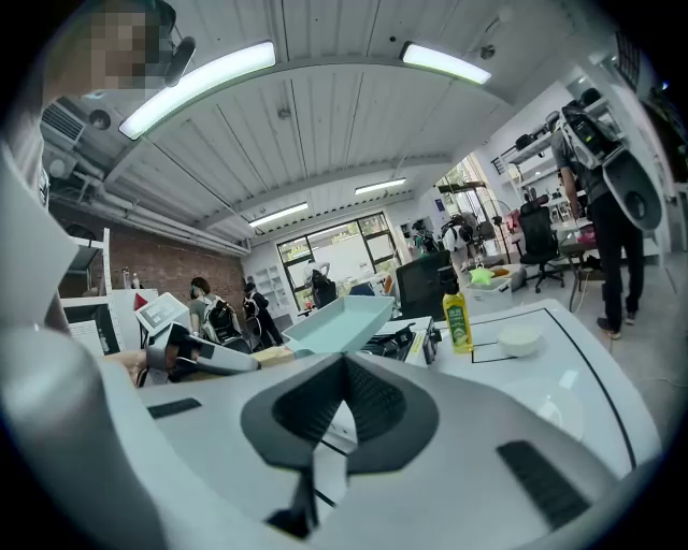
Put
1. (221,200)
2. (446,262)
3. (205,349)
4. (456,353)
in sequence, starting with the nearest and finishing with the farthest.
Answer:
(205,349)
(456,353)
(446,262)
(221,200)

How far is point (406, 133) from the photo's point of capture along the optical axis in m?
2.061

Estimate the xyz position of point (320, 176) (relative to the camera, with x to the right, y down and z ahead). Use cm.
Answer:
(-41.8, -169.9, 261.4)

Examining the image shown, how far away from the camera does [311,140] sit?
1781mm

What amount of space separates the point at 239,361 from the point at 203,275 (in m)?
3.454

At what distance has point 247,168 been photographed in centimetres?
183.0

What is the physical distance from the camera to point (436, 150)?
2.675 meters

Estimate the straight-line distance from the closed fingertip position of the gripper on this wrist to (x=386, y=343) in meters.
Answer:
0.269

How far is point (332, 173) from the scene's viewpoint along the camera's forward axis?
8.658 feet

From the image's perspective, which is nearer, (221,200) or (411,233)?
(221,200)

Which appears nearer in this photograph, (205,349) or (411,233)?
(205,349)

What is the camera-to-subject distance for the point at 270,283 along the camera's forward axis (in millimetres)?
3968

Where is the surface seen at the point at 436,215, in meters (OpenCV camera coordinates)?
(2.824, -1.744, 4.411)

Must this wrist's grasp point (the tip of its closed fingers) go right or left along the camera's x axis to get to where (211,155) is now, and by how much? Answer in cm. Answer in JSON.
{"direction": "left", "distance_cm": 155.9}

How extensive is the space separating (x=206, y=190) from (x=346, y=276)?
341.5 cm

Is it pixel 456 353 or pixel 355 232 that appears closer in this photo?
pixel 456 353

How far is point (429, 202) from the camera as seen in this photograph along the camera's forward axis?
4390mm

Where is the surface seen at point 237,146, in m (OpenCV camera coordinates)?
(-1.265, -1.484, 1.413)

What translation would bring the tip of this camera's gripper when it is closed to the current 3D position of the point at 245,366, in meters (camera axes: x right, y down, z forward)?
(-0.112, 0.061, 0.055)

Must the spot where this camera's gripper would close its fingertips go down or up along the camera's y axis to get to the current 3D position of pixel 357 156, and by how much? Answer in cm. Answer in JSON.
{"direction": "up", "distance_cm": 204.0}

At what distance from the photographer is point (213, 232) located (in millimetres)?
2956

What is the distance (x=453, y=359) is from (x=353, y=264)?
12.889ft

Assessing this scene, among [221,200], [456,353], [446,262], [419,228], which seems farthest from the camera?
[419,228]

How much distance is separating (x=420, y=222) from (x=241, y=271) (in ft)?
16.646

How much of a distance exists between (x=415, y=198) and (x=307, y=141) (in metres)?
3.707

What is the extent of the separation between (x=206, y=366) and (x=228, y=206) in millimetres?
3053

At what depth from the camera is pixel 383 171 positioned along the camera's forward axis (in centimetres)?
276.8
